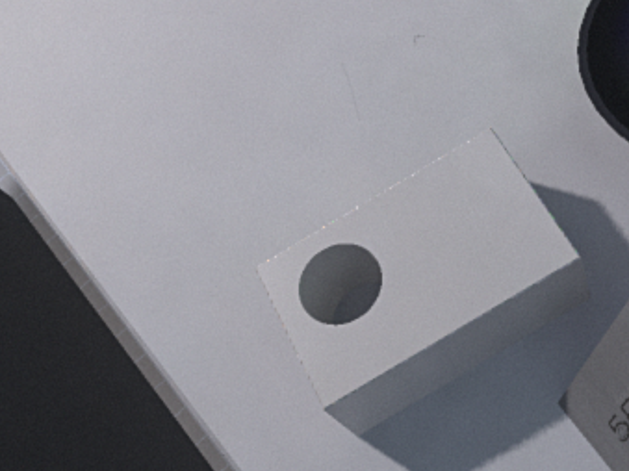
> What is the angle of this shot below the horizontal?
about 58 deg
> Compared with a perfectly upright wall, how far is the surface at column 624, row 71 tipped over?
about 48 deg
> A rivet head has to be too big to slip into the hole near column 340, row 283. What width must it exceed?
about 2.7cm
